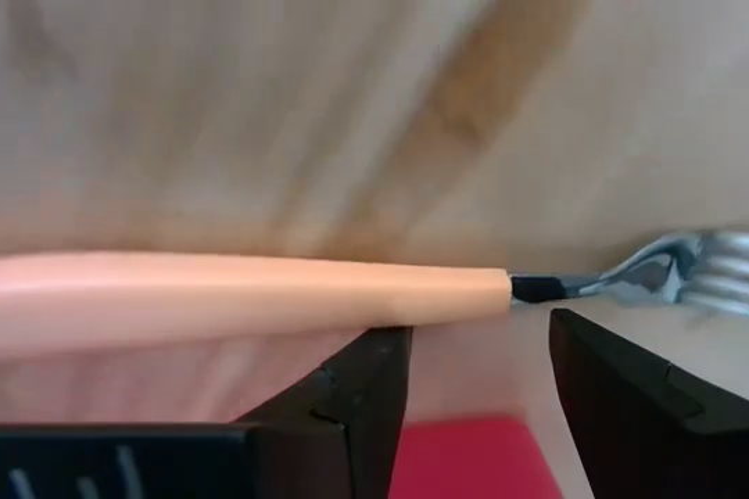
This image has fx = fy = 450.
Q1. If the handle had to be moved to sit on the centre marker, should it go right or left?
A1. Right

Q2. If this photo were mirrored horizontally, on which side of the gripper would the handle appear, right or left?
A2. Right

